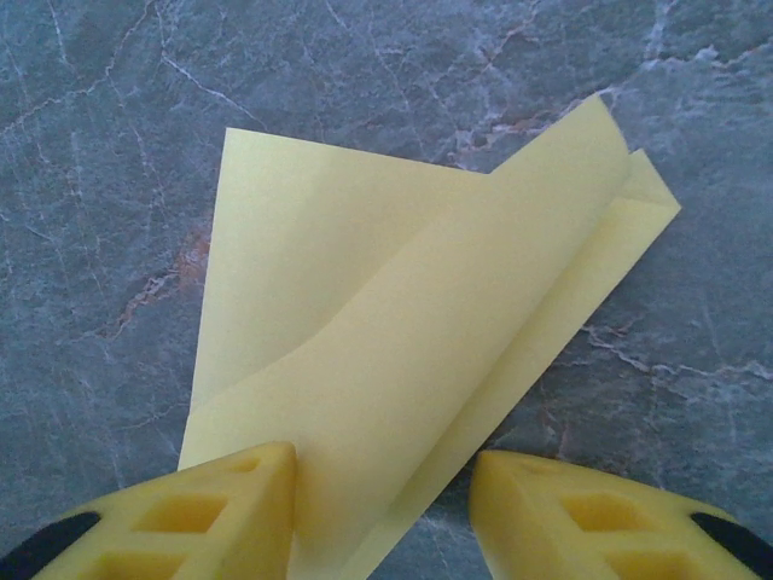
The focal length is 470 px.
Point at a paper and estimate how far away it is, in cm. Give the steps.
Position in the image: (390, 299)
Edge pixels: (225, 151), (516, 399)
Apparent size = sqrt((516 - 225)^2 + (399 - 151)^2) = 382 px
Physical size: about 7.8 cm
Distance = focal length * physical size / apparent size = 470 * 7.8 / 382 = 9.6 cm
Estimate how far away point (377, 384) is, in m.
0.09
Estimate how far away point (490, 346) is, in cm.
8.4
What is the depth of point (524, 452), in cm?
8.7
